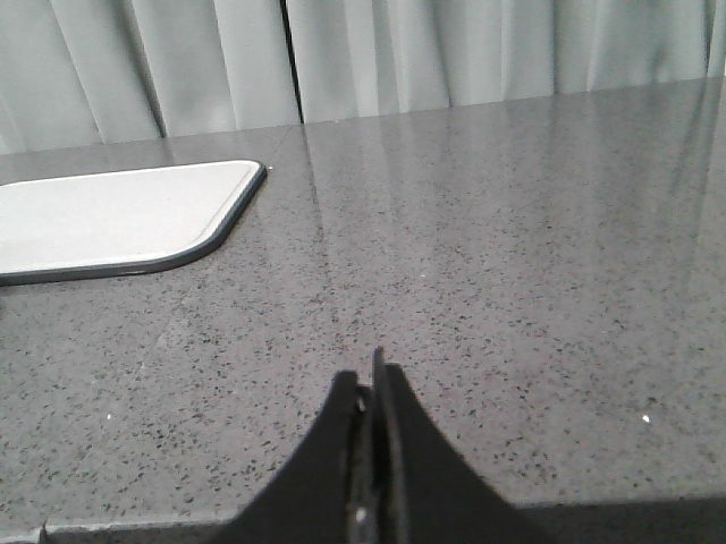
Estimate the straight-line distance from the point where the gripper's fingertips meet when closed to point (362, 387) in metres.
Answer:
0.014

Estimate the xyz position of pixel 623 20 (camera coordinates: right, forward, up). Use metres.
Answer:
(0.323, 0.689, 0.291)

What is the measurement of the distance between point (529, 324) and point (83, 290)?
28.3cm

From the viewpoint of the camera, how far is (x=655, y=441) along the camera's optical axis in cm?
20.6

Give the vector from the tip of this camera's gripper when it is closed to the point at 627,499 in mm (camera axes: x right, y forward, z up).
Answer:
(86, 70, -48)

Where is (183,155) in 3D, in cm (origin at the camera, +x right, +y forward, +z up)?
(-21.2, 67.3, 12.4)

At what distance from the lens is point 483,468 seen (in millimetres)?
204

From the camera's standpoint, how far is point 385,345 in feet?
0.915

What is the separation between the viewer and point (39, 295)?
37.4 cm

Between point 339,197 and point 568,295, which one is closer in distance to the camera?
point 568,295

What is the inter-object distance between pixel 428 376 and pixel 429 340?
28 millimetres

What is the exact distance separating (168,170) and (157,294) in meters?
0.272

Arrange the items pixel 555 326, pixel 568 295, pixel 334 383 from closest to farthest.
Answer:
pixel 334 383, pixel 555 326, pixel 568 295

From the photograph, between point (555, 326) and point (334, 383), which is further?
point (555, 326)

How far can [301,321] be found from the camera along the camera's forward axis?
0.307 meters

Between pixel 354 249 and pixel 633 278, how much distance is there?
0.560 ft

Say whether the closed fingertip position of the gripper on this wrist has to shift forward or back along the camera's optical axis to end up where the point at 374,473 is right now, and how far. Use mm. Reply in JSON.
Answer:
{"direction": "back", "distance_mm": 18}

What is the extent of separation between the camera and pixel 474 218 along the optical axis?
0.407 meters

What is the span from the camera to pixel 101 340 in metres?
0.314

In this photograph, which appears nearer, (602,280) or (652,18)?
(602,280)

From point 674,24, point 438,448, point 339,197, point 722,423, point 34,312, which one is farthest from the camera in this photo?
point 674,24

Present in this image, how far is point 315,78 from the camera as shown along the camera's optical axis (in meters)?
0.737

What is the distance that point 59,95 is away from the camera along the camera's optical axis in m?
0.754

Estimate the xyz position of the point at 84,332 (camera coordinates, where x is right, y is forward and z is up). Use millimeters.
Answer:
(-158, 324, -42)

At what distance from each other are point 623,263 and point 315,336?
18.1 centimetres

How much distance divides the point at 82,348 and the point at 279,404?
0.132 metres

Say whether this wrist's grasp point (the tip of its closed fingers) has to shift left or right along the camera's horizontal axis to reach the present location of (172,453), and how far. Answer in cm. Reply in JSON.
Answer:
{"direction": "left", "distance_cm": 7.9}
